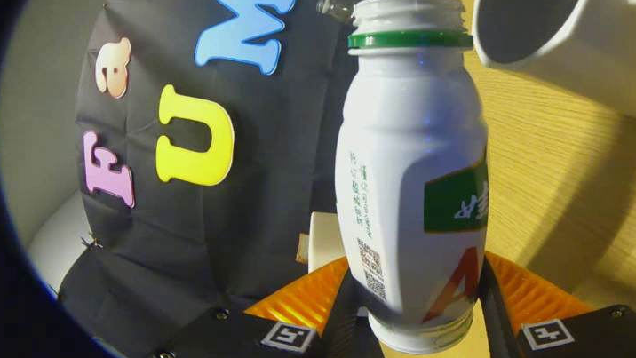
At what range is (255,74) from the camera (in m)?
0.772

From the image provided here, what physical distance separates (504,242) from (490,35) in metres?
0.220

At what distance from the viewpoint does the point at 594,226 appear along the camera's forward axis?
13.2cm

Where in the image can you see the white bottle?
(411,167)

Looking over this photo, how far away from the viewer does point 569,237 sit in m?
0.155

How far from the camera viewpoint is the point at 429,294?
101mm

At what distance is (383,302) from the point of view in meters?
0.113

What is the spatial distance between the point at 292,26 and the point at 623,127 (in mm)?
814

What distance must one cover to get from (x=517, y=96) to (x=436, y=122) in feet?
0.744

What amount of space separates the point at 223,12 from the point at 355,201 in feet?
3.013

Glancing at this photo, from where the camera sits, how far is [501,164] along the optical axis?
0.812 feet

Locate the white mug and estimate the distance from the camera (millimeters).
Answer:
(585, 24), 52 millimeters

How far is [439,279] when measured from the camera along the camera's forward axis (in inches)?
3.80

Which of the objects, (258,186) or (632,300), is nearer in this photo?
(632,300)

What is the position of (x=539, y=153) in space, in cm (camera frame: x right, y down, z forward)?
(18.5, -2.1, 19.3)

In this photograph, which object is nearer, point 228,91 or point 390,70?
point 390,70

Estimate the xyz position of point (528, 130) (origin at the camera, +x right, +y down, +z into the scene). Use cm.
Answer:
(18.6, -4.8, 20.8)

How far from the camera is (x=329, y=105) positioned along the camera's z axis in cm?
76.6

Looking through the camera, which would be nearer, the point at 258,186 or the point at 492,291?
the point at 492,291
